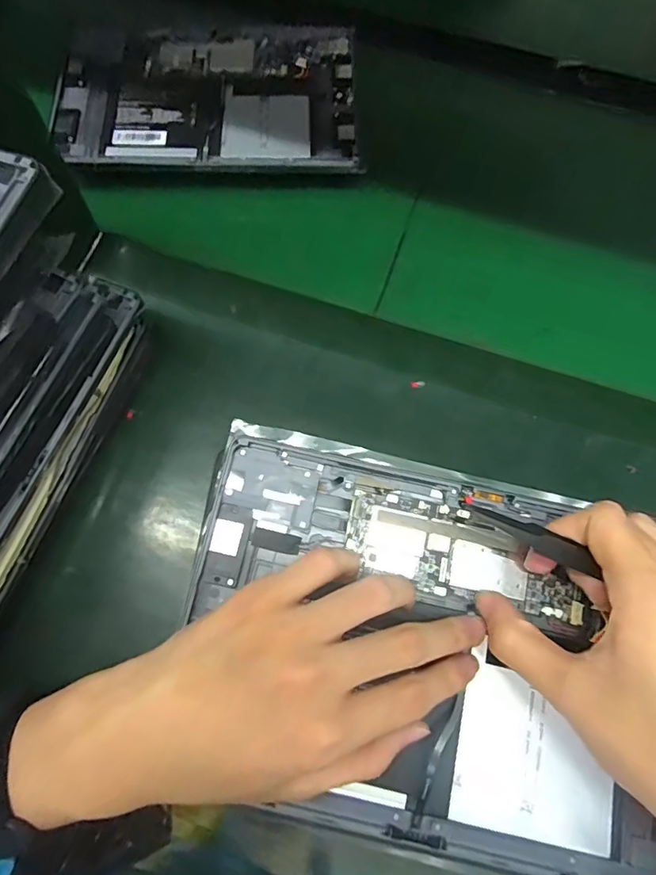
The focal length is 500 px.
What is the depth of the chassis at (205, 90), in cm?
43.6
